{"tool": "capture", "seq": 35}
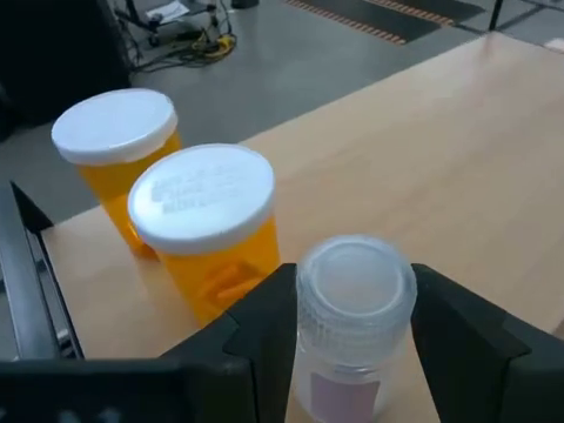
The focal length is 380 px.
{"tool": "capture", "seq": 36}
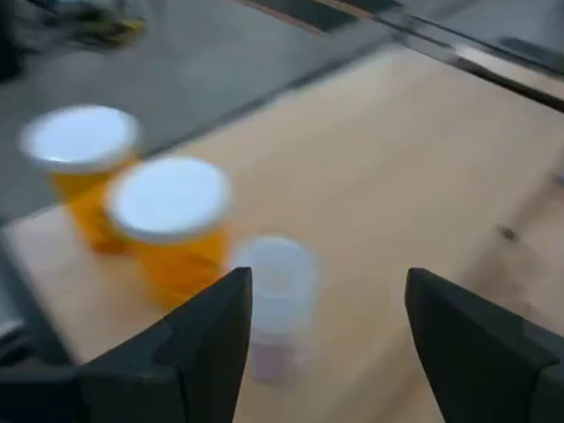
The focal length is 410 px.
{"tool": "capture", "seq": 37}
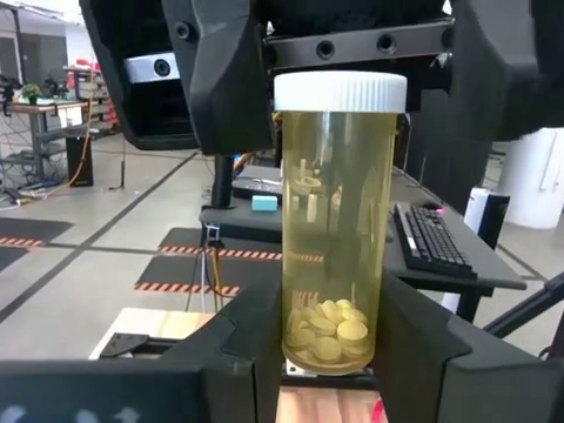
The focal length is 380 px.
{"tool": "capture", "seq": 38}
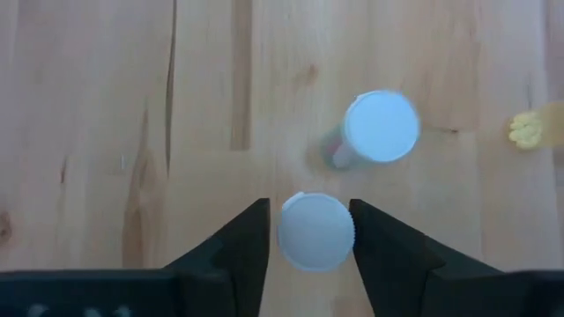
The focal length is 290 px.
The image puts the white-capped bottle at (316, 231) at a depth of 0.09 meters.
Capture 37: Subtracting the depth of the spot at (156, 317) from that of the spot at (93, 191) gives 3.21 meters.
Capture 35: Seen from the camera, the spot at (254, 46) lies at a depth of 2.62 meters.
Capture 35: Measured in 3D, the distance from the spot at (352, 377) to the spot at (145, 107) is 0.12 meters.
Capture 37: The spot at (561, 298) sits 0.55 meters from the camera.
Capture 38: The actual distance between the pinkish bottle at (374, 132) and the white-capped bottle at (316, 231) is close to 0.04 meters.
